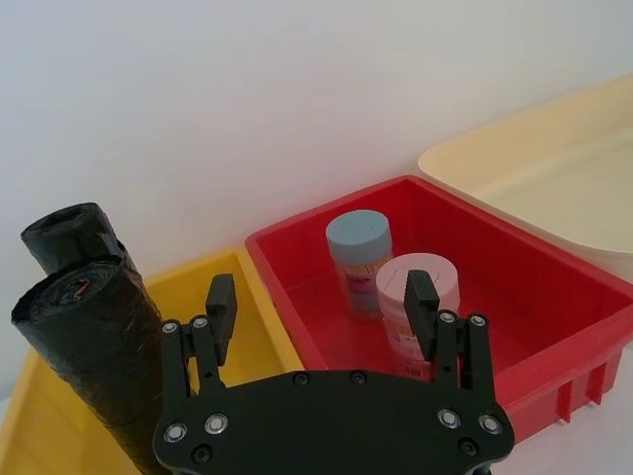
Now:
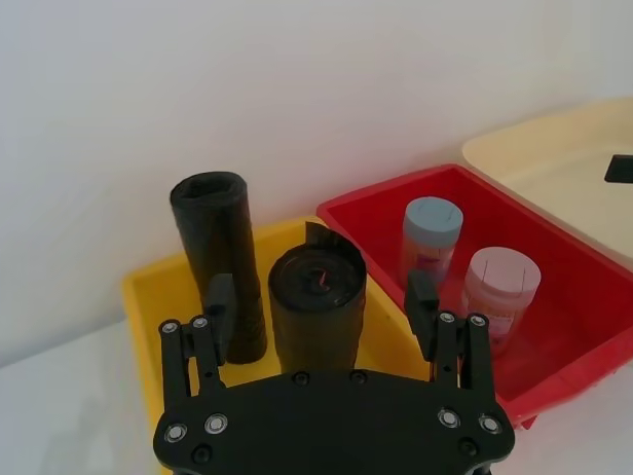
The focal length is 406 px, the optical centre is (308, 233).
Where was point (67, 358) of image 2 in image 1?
out of view
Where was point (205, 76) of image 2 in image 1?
[92, 118]
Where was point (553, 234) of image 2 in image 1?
[505, 234]
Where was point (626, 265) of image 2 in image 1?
[591, 258]
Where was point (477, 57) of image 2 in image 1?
[419, 61]
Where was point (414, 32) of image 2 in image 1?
[328, 45]
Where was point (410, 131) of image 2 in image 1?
[357, 148]
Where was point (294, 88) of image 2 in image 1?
[198, 119]
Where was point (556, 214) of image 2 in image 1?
[553, 218]
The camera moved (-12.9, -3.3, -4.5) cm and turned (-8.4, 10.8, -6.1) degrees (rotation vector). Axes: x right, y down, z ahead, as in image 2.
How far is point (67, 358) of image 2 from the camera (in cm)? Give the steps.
Same point in image 1: out of view, so can't triangulate
Depth by eye ≈ 33.9 cm
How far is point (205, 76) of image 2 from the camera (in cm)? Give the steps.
Same point in image 1: (92, 118)
Lens distortion: small
Without the rotation = (92, 118) rotated by (8.4, -10.8, 6.1) degrees = (-17, -3)
Shift in x = -17 − 205 = -222 px
Pixels from centre = -17 − 308 = -325 px
Depth = (focal length × move right − pixels from centre × move ahead) / shift = (406 × (-12.9) − (-325) × (-4.5)) / (-222) = (-5237.4 − 1462.5) / (-222) = -6699.9 / (-222) = 30.2 cm
